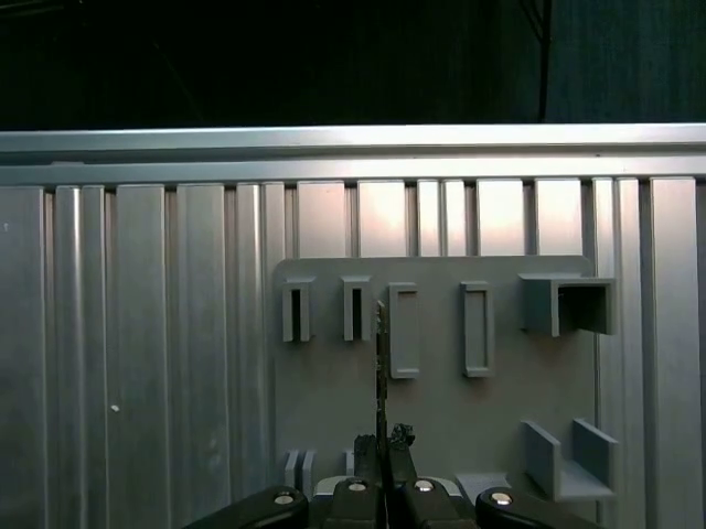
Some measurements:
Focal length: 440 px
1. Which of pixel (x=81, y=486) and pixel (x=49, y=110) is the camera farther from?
pixel (x=49, y=110)
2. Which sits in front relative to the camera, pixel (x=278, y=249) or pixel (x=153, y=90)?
pixel (x=278, y=249)
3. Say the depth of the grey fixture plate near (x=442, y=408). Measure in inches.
11 in
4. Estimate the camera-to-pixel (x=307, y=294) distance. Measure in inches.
10 in
